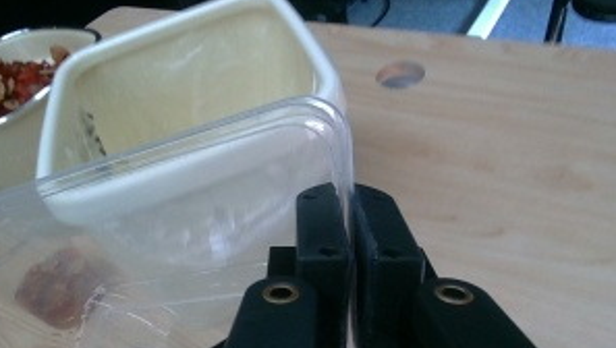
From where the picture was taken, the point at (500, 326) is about 6 cm away.
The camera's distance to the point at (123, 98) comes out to 32 cm.
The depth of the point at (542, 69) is 44 cm.
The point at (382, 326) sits 8 cm from the camera.
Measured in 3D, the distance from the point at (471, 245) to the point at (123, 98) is 27 cm.
